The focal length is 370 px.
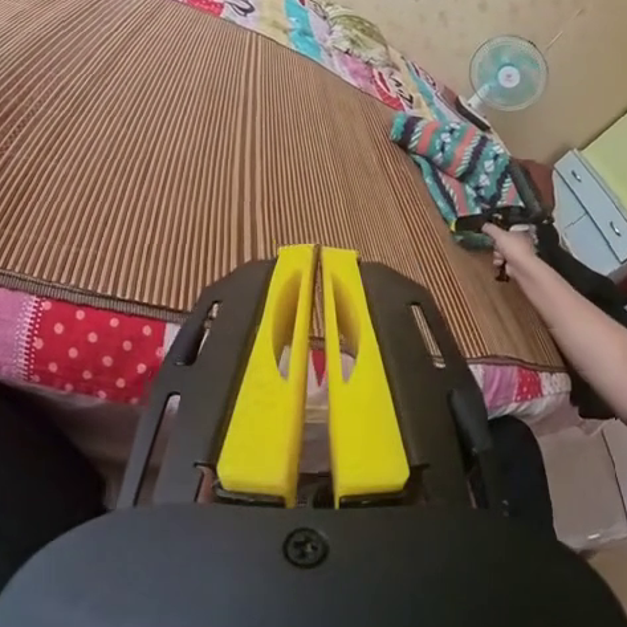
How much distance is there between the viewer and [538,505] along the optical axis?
20.90 inches

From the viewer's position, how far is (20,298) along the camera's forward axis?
0.291m

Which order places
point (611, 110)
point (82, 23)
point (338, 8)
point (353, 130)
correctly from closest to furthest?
point (82, 23) < point (353, 130) < point (338, 8) < point (611, 110)

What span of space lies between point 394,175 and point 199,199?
532mm

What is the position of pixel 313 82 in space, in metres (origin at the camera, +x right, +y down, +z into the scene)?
(-0.003, -0.615, 0.885)

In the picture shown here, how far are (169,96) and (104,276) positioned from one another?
0.387m

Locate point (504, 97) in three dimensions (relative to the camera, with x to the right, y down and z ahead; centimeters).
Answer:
(101.2, -110.7, 159.8)

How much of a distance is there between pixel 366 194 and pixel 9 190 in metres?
0.599

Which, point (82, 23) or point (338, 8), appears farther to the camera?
point (338, 8)

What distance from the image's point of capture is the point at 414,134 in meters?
0.934

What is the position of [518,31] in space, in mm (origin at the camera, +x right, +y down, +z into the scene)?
(1184, -1568, 1540)

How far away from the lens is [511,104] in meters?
1.609

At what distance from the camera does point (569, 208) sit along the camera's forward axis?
224.1 centimetres

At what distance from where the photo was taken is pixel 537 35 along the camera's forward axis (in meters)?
1.547

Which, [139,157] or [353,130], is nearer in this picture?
[139,157]

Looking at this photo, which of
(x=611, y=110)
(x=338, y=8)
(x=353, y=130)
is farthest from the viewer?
(x=611, y=110)

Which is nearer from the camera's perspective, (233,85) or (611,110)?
(233,85)

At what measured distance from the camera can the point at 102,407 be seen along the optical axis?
33.7cm

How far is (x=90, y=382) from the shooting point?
319mm

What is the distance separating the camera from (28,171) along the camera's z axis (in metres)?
0.344

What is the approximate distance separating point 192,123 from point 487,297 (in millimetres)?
674

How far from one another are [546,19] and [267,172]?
219.2 cm

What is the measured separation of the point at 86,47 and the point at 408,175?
0.778 meters
